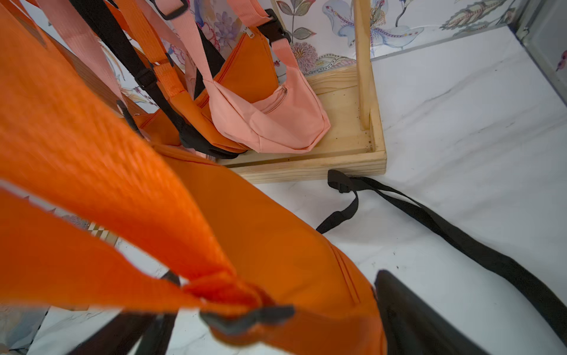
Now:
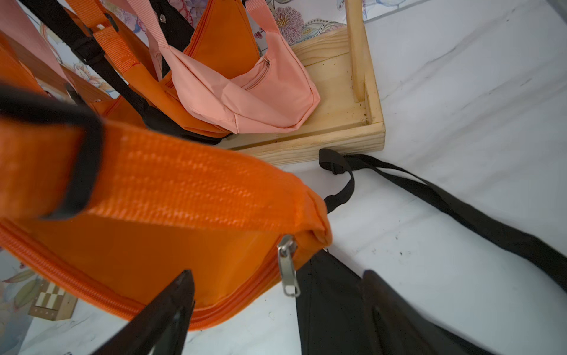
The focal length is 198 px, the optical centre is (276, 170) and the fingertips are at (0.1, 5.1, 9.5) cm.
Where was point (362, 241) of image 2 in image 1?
[363, 254]
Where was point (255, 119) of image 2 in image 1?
[275, 141]
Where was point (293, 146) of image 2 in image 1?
[305, 165]
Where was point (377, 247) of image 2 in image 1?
[377, 260]
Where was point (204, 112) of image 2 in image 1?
[235, 134]
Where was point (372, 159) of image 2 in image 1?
[374, 182]
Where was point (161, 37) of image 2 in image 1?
[208, 73]
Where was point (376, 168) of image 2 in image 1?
[378, 190]
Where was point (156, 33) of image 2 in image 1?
[203, 70]
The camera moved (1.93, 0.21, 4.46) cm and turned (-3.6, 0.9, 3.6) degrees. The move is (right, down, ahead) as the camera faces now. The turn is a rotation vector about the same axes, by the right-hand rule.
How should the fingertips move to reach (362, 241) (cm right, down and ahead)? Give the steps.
Match in image 1: (363, 254)
Lens distortion: small
Corrected for the turn = (363, 254) rotated by (3.6, -0.9, -3.6) degrees = (362, 234)
Disparity in y = 234 - 241 = -7 px, too small to triangulate
Depth ≈ 28.3 cm
Right of the camera ≈ 12.2 cm
Down from the camera ≈ 9.4 cm
From the fingertips = (right, down, depth) - fingertips = (12.2, 9.4, 28.3) - (0.1, 5.1, 9.5) = (12.1, 4.3, 18.8) cm
Would closing now pinch that exact spot? no
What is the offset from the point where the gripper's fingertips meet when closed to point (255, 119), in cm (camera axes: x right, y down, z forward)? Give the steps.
Match in image 1: (275, 141)
Lens distortion: small
Corrected for the turn = (275, 141) rotated by (3.6, -0.9, -3.6) degrees = (270, 128)
Disparity in x = 270 - 255 = 15 px
Pixels from centre = 270 - 276 = -6 px
Depth = (focal length * move right - pixels from centre * move ahead) / disparity = (198 * 1.93 - (-6) * 4.46) / 15 = (382.14 - (-26.76)) / 15 = 408.9 / 15 = 27.3 cm
Right of the camera ≈ -2.9 cm
Down from the camera ≈ -6.5 cm
From the fingertips = (right, down, depth) - fingertips = (-2.9, -6.5, 27.3) - (0.1, 5.1, 9.5) = (-3.0, -11.6, 17.8) cm
Would closing now pinch that exact spot? no
